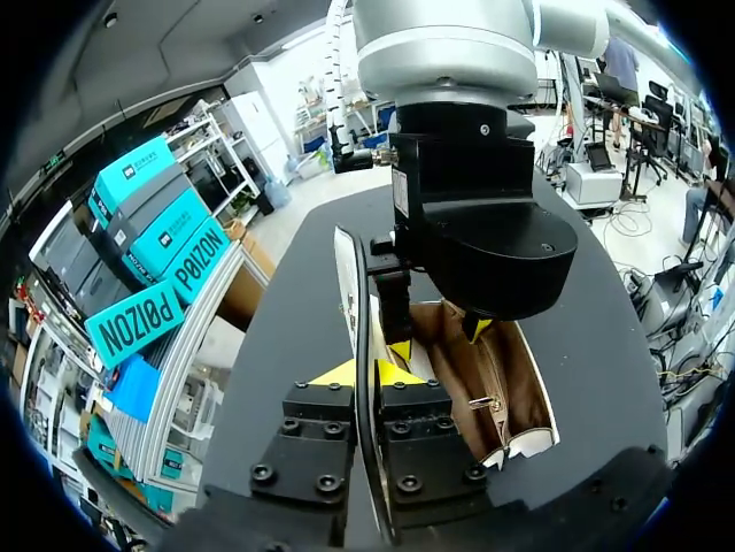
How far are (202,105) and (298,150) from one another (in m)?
2.08

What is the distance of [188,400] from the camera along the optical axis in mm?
805

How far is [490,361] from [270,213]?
12.417ft

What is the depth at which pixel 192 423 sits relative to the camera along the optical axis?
713 millimetres

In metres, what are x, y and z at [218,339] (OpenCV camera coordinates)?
(-0.765, 0.339, 1.057)

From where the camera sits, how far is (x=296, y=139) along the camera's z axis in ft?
12.88

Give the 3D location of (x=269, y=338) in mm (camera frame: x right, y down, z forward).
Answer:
(-188, 124, 431)

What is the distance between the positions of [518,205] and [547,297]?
5.1cm

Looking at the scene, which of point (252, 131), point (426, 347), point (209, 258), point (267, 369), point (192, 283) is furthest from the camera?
point (252, 131)

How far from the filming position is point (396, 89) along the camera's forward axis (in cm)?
9.5

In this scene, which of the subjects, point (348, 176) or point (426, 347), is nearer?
point (426, 347)

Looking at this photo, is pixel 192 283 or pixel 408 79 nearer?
pixel 408 79

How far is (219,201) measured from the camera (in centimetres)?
288.9

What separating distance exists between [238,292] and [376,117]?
12.411ft

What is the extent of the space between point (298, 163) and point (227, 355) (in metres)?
3.71

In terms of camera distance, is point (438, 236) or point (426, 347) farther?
point (426, 347)

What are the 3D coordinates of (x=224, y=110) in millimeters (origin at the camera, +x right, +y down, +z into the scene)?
(-2214, -2535, 2660)

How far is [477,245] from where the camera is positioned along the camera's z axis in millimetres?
82

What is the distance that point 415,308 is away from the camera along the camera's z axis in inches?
11.18

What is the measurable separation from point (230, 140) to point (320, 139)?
66.11 inches

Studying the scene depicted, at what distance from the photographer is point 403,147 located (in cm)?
11.2

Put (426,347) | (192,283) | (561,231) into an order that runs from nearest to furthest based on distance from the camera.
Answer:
1. (561,231)
2. (426,347)
3. (192,283)

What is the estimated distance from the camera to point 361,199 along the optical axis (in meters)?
0.69
